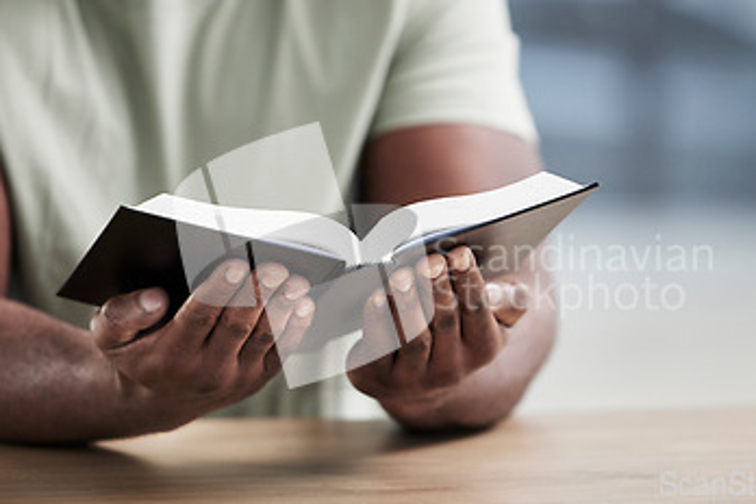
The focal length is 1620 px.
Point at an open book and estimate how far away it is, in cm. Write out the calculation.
Position in the image: (311, 237)
Edge pixels: (72, 272), (594, 185)
Size in pixels = √((594 − 72)² + (272 − 185)²) = 529 px
Real size ≈ 29.9 cm
Depth = focal length × real size / size in pixels = 1620 × 29.9 / 529 = 91.6 cm
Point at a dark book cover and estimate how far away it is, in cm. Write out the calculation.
Position in the image: (168, 270)
Edge pixels: (77, 266), (594, 187)
Size in pixels = √((594 − 77)² + (266 − 187)²) = 523 px
Real size ≈ 30.1 cm
Depth = focal length × real size / size in pixels = 1620 × 30.1 / 523 = 93.2 cm
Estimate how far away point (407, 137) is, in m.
1.370
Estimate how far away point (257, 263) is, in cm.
89.1
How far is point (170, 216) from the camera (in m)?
0.864
